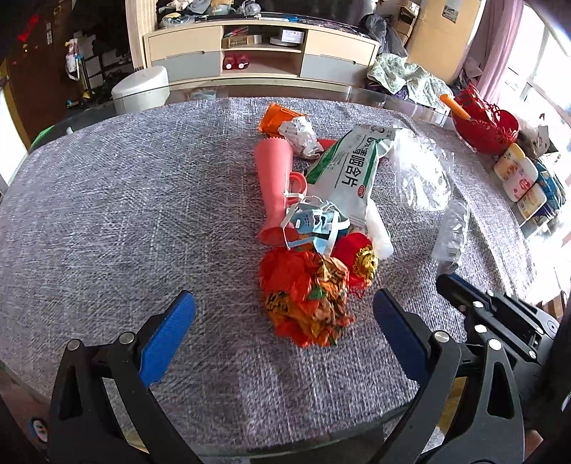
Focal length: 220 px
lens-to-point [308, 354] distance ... 4.9 inches
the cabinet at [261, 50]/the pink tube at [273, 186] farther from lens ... the cabinet
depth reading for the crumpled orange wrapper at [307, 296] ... 4.2 inches
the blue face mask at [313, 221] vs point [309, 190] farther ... point [309, 190]
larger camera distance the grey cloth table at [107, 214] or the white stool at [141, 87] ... the white stool
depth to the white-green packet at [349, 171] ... 6.6 inches
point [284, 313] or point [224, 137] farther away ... point [224, 137]
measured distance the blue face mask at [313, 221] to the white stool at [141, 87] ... 44.2 inches
